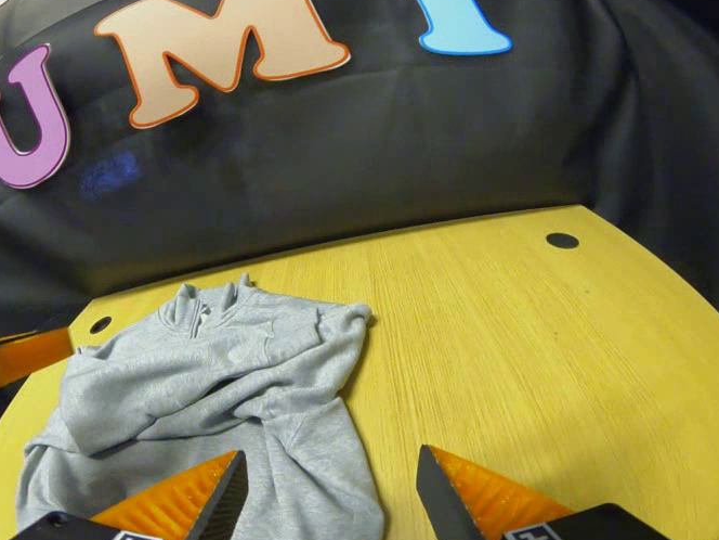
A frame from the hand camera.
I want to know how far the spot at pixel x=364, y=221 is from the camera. 61.0 cm
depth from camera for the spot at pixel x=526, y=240 52.3 cm
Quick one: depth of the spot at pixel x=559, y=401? 25.5 cm
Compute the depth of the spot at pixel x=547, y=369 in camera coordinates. 29.2 cm
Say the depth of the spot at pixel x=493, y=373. 30.5 cm
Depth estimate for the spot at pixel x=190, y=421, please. 27.5 cm
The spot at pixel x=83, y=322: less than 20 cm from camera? no
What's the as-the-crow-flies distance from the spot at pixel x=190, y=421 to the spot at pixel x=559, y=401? 34.8 cm
